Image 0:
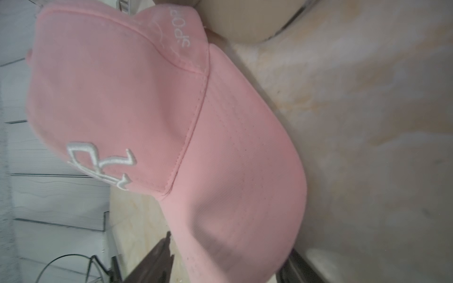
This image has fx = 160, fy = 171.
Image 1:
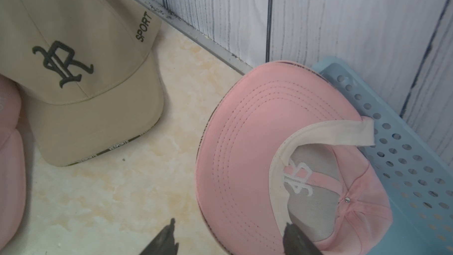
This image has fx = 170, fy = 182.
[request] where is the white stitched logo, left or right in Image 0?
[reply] Left.
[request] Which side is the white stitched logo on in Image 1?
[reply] Right.
